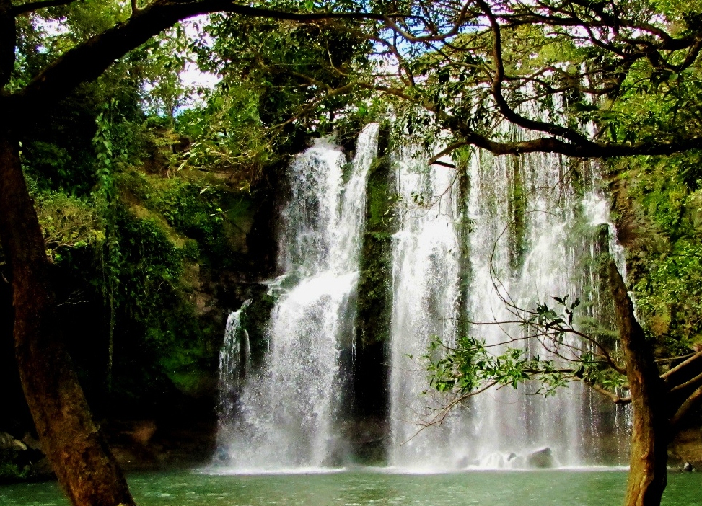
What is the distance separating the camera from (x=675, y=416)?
11.5ft

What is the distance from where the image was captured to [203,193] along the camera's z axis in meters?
6.44

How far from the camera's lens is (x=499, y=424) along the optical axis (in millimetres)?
21858

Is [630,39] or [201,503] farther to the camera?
[201,503]

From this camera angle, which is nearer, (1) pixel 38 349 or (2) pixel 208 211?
(1) pixel 38 349

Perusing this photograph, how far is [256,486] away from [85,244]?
23.0ft

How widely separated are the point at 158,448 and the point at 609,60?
20.4 m

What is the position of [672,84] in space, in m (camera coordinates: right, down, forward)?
(2.50, -1.31, 5.66)

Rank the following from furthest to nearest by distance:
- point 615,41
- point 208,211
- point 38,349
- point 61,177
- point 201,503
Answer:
point 208,211 > point 61,177 > point 201,503 > point 615,41 > point 38,349

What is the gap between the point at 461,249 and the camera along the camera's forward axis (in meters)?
23.5

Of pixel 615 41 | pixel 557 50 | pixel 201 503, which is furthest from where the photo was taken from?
pixel 201 503

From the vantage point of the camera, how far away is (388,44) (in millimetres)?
5041

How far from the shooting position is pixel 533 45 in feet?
20.3

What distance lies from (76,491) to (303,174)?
78.7 feet

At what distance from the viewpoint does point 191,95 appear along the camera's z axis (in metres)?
7.55

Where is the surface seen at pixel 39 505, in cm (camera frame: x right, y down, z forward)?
(-583, 474, 1358)

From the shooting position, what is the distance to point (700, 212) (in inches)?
720

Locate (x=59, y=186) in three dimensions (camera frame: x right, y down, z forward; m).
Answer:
(-7.93, -1.79, 20.33)

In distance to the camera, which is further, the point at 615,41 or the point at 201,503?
the point at 201,503

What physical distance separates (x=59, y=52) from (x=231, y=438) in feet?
40.5

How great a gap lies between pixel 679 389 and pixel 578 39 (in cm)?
305

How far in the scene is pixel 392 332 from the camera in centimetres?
2314

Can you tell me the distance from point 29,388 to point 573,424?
2014 centimetres
